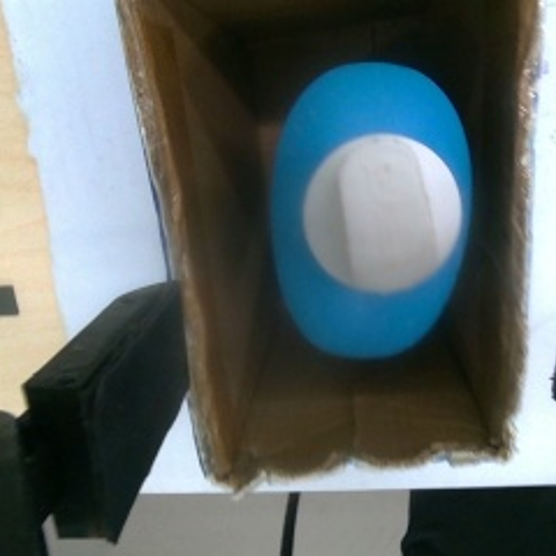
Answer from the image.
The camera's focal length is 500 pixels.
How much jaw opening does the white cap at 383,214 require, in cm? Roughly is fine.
3 centimeters.
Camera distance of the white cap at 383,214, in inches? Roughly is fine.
4 inches.
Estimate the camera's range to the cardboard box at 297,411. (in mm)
182 millimeters.
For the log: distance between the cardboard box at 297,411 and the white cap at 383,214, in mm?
109 millimeters.
